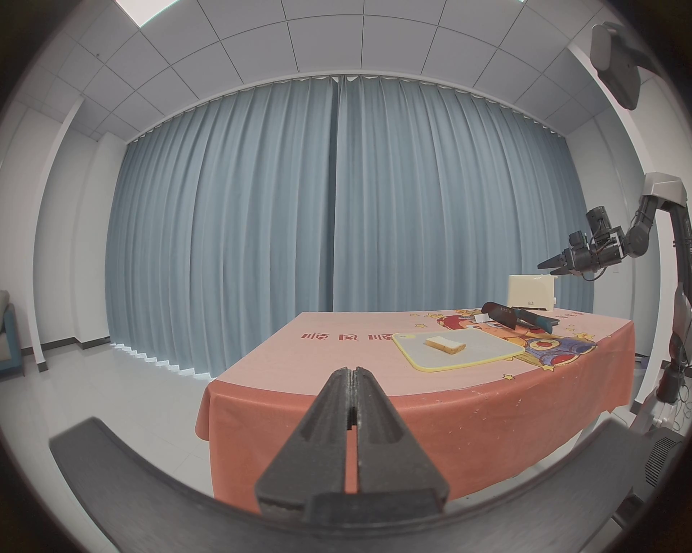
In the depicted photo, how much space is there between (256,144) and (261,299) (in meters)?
1.280

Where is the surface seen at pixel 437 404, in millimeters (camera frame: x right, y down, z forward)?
(111, 155, 183)

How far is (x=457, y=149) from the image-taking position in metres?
1.235

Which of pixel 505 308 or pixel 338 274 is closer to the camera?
pixel 505 308

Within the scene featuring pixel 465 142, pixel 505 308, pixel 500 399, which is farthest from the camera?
pixel 465 142

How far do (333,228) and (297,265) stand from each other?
354mm

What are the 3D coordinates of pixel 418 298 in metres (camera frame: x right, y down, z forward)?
(0.511, 0.159, 1.254)

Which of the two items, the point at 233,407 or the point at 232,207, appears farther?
the point at 232,207

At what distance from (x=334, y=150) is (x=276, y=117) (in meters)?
0.688

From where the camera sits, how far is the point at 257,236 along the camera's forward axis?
1.325 m

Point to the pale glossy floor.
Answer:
(109,389)

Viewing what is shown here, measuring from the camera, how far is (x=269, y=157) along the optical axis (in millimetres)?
1299

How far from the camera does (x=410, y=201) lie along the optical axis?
1.260m

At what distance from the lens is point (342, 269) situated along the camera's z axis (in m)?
1.253

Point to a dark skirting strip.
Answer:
[73,344]

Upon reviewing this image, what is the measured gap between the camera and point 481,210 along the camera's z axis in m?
1.237

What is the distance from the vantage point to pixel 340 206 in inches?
49.15

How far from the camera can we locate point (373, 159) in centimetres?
126.6

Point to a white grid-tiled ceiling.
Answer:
[289, 35]

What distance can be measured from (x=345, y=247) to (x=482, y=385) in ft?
3.719
